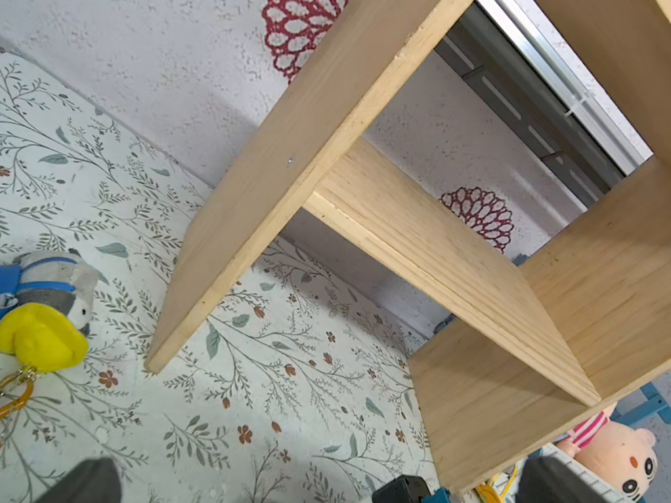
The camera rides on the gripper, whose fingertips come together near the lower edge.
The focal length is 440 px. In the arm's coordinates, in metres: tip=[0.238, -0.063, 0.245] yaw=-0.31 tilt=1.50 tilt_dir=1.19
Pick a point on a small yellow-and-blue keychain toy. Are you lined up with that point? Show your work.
Small yellow-and-blue keychain toy: pixel (40, 294)
Going straight down, the gripper lands: below the picture
Error right in the picture ≈ -0.085 m
Error up in the picture ≈ 0.188 m
Picture right, in the arm's axes = (cos(yaw), sin(yaw)) = (cos(-0.31), sin(-0.31)) = (0.952, -0.305)
Picture up, in the arm's axes = (-sin(yaw), cos(yaw)) = (0.305, 0.952)
Move = error right * picture right + error up * picture up = -0.085 * (0.952, -0.305) + 0.188 * (0.305, 0.952) = (-0.024, 0.205) m
New position = tip + move = (0.238, -0.063) + (-0.024, 0.205) = (0.214, 0.142) m
Distance to move = sqrt((-0.024)^2 + 0.205^2) = 0.206 m
Lined up (within 0.02 m)? 0.206 >= 0.02, so no
